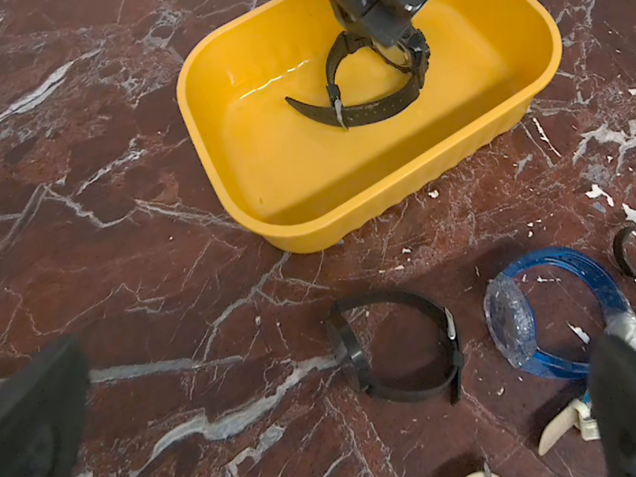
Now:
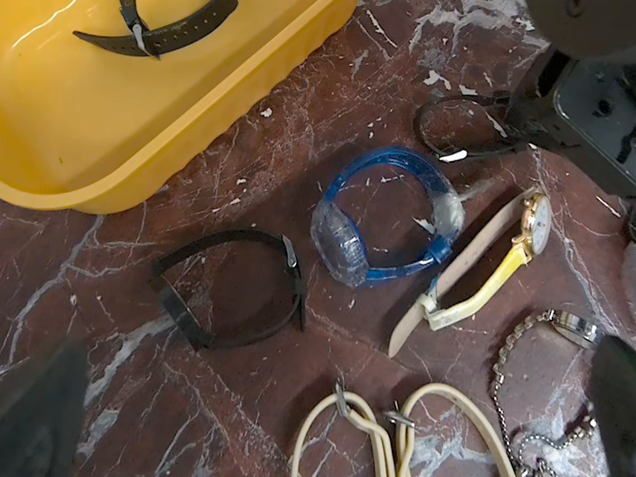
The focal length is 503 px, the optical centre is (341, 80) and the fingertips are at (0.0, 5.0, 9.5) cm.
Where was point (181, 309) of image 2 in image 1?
[355, 349]
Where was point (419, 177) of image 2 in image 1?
[595, 289]
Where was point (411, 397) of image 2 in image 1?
out of view
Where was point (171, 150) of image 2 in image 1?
[362, 210]
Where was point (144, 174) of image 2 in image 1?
[337, 224]
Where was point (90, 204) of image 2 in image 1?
[288, 240]
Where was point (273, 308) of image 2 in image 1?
[427, 373]
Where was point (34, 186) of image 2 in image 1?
[252, 213]
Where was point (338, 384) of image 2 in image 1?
[486, 464]
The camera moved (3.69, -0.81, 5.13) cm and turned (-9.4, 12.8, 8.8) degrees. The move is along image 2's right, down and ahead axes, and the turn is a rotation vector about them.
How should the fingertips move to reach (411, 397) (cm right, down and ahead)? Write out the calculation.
Same point in image 1: out of view, so can't triangulate
Depth by eye: about 24.0 cm
Right of the camera: about 3.4 cm
Down from the camera: about 14.2 cm
From the fingertips = (right, down, depth) - fingertips = (3.4, 14.2, 24.0) - (0.0, 5.0, 9.5) = (3.4, 9.2, 14.5) cm
Between the fingers? no
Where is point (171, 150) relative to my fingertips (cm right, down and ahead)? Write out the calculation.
Same point in image 1: (362, 210)
Lens distortion: small
Without the rotation = (362, 210) rotated by (9.4, -12.8, -8.8) degrees = (263, 130)
Shift in x = 263 - 171 = 92 px
Pixels from centre = 263 - 341 = -78 px
Depth = (focal length * move right - pixels from centre * move ahead) / shift = (503 * 3.69 - (-78) * 5.13) / 92 = (1856.07 - (-400.14)) / 92 = 2256.21 / 92 = 24.5 cm
Right of the camera: about -8.3 cm
Down from the camera: about 3.2 cm
From the fingertips = (right, down, depth) - fingertips = (-8.3, 3.2, 24.5) - (0.0, 5.0, 9.5) = (-8.3, -1.8, 15.0) cm
Between the fingers? no
